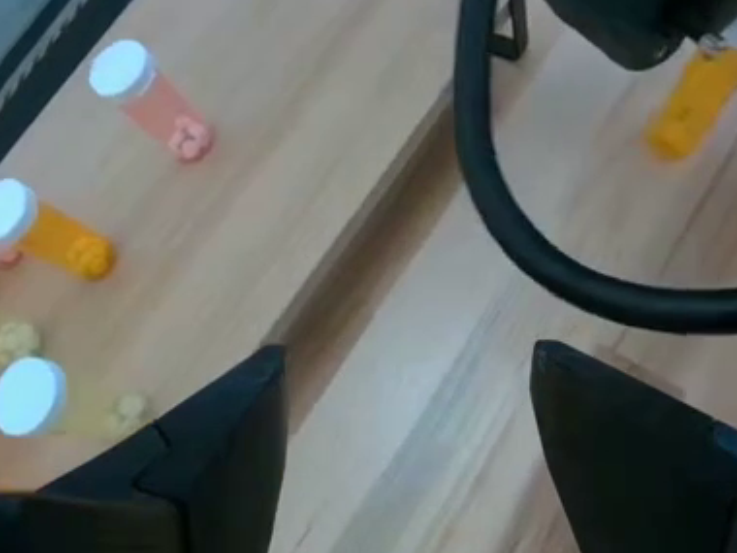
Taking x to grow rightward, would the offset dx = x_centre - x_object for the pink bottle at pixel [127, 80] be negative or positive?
Positive
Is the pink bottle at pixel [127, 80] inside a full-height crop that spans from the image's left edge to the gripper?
Yes
